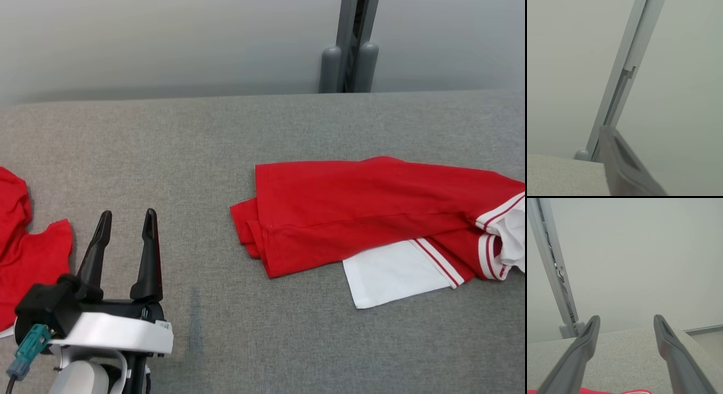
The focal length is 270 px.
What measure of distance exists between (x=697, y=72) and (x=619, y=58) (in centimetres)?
23.0

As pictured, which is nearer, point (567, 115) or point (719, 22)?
point (567, 115)

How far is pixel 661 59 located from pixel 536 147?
0.394m

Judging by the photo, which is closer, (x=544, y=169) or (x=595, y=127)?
(x=544, y=169)

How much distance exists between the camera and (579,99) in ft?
2.237

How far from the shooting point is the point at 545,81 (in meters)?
0.629

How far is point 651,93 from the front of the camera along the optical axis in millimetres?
769

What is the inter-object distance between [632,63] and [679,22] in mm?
147

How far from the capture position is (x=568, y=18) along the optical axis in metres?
0.604

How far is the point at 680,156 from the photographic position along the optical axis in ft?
2.903

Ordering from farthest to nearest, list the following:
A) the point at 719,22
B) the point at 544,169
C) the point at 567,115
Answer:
1. the point at 719,22
2. the point at 567,115
3. the point at 544,169

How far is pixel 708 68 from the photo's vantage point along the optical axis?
31.62 inches

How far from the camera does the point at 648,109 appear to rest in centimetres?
78.4

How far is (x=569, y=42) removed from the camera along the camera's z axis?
623mm

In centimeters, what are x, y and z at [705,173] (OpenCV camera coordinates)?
(25.0, 24.4, 94.3)

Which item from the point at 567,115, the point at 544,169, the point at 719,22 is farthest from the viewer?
the point at 719,22

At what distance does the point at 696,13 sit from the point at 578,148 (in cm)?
44.9

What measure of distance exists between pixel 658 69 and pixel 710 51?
14.5 cm

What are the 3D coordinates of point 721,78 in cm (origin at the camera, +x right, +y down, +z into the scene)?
(25.3, -5.1, 82.9)

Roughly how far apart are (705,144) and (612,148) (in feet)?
2.787

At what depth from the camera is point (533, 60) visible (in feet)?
1.972

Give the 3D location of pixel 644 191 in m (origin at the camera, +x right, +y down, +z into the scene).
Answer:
(0.005, 0.025, 0.075)
